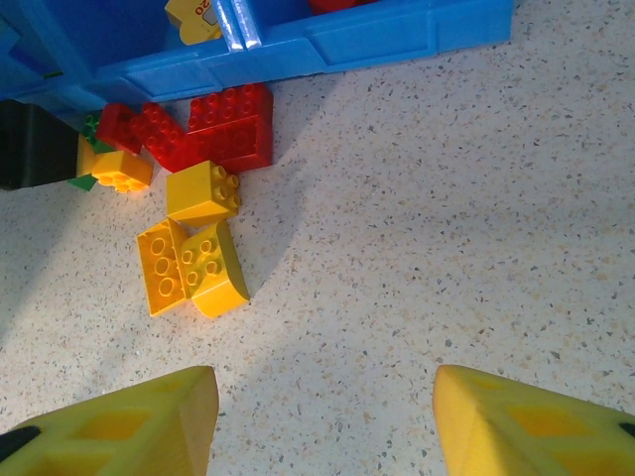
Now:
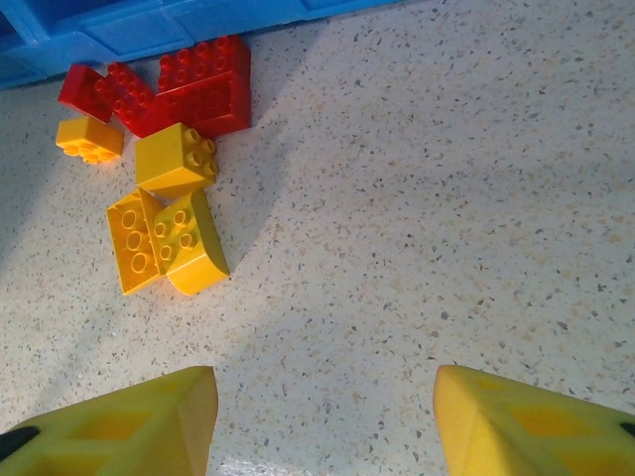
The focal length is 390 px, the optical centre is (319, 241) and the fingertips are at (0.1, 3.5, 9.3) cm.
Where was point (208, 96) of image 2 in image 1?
[235, 137]
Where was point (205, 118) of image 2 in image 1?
[232, 156]
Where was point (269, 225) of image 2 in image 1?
[287, 255]
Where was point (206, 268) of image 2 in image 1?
[228, 293]
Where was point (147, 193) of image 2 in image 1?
[175, 223]
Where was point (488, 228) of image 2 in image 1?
[488, 264]
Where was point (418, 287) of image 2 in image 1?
[424, 316]
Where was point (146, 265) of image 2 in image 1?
[173, 289]
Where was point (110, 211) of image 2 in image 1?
[140, 238]
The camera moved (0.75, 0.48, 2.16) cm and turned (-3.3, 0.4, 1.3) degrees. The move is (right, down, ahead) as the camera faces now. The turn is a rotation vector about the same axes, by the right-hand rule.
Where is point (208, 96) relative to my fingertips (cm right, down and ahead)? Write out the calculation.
In image 1: (235, 137)
Lens distortion: small
Without the rotation = (235, 137) rotated by (3.3, -0.4, -1.3) degrees = (228, 114)
Shift in x = 228 - 208 = 20 px
Pixels from centre = 228 - 319 = -91 px
Depth = (focal length * move right - pixels from centre * move ahead) / shift = (390 * 0.75 - (-91) * 2.16) / 20 = (292.5 - (-196.56)) / 20 = 489.06 / 20 = 24.5 cm
Right of the camera = (x - centre x) * depth / focal length = (208 - 319) * 24.5 / 390 = -7.0 cm
Down from the camera = (y - centre y) * depth / focal length = (96 - 241) * 24.5 / 390 = -9.1 cm
Offset = (right, down, depth) - fingertips = (-7.0, -9.1, 24.5) - (0.1, 3.5, 9.3) = (-7.1, -12.6, 15.2) cm
If I closed now, would that point be between the fingertips? no
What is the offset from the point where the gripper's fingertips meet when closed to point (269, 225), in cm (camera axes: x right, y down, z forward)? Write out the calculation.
In image 1: (287, 255)
Lens distortion: small
Without the rotation = (287, 255) rotated by (3.3, -0.4, -1.3) degrees = (284, 233)
Shift in x = 284 - 269 = 15 px
Pixels from centre = 284 - 319 = -35 px
Depth = (focal length * move right - pixels from centre * move ahead) / shift = (390 * 0.75 - (-35) * 2.16) / 15 = (292.5 - (-75.6)) / 15 = 368.1 / 15 = 24.5 cm
Right of the camera = (x - centre x) * depth / focal length = (269 - 319) * 24.5 / 390 = -3.1 cm
Down from the camera = (y - centre y) * depth / focal length = (225 - 241) * 24.5 / 390 = -1.0 cm
Offset = (right, down, depth) - fingertips = (-3.1, -1.0, 24.5) - (0.1, 3.5, 9.3) = (-3.2, -4.5, 15.2) cm
If I closed now, would that point be between the fingertips? no
